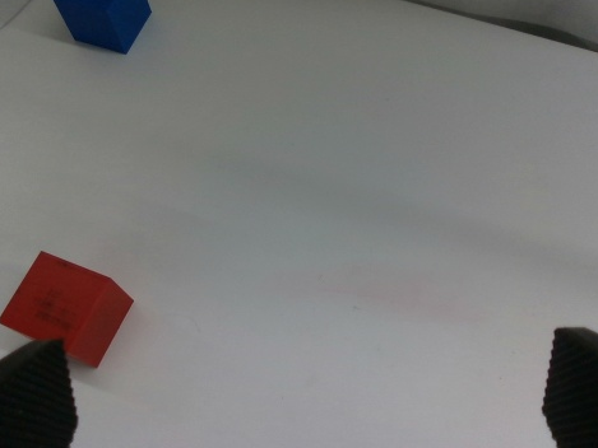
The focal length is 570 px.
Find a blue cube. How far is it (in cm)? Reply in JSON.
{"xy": [105, 14], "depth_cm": 45.5}
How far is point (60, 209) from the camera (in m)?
0.44
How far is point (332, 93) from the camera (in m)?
0.47
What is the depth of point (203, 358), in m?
0.39
